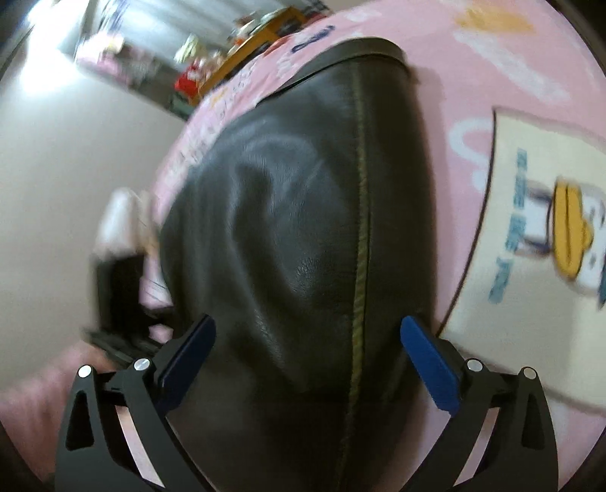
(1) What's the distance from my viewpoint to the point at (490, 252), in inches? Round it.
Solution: 4 in
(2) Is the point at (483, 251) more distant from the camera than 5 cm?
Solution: yes
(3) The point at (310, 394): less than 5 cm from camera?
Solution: no
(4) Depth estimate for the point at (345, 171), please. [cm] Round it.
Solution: 14 cm
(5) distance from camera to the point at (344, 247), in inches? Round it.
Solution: 5 in
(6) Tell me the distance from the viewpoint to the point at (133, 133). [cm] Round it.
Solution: 123 cm
